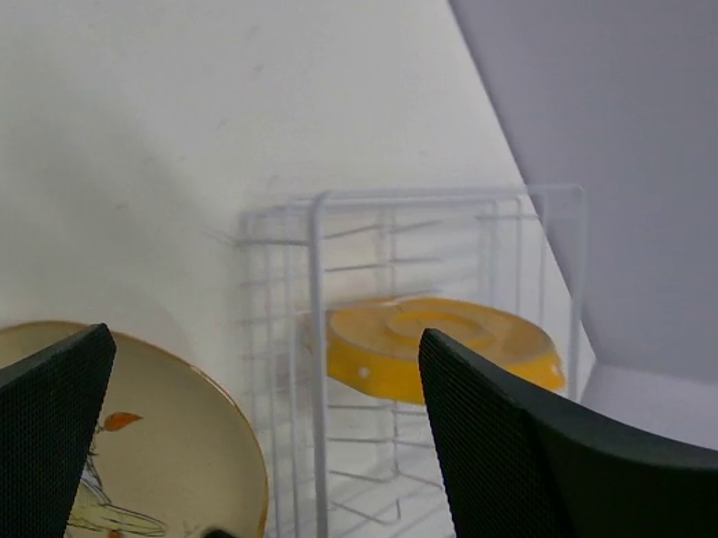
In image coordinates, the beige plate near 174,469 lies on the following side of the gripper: left.
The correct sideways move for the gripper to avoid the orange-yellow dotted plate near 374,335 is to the left.
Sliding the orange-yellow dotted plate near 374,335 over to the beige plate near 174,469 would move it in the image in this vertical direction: down.
